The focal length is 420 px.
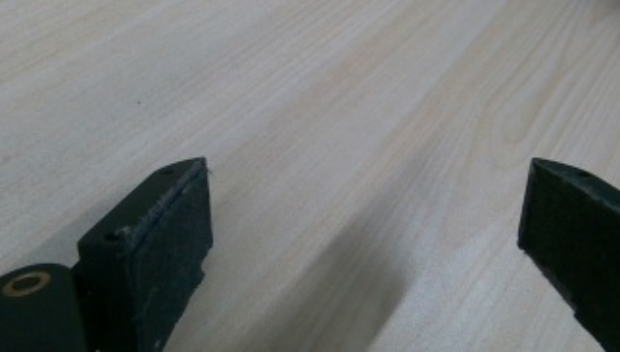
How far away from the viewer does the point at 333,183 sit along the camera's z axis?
0.127 m

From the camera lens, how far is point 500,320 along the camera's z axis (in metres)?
0.127

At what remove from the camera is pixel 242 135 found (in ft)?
0.409

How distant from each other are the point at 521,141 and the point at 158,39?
13.5 cm

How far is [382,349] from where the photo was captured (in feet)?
0.374

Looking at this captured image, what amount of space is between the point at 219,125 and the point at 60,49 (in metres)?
0.048

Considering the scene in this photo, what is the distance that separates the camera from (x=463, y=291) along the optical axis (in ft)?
0.417

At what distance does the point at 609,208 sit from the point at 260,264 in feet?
0.262

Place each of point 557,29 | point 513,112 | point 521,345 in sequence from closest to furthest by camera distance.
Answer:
point 521,345
point 513,112
point 557,29

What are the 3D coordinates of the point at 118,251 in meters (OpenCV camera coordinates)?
(-0.028, 0.011, 0.063)

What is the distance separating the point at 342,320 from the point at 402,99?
7.8 centimetres

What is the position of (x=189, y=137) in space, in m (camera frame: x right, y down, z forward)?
(-0.034, -0.011, 0.120)

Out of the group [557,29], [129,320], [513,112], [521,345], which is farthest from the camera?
[557,29]

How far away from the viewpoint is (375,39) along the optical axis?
153mm

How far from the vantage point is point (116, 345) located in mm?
67

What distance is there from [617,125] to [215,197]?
6.97 inches

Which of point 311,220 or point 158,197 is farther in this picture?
point 311,220

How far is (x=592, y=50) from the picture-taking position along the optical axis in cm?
19.3

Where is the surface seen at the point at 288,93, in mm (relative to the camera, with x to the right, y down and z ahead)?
(-7, -27, 134)

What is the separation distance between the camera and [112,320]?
6.6cm

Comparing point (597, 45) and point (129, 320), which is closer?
point (129, 320)

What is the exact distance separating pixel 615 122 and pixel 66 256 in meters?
0.214

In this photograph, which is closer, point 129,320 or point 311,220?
point 129,320
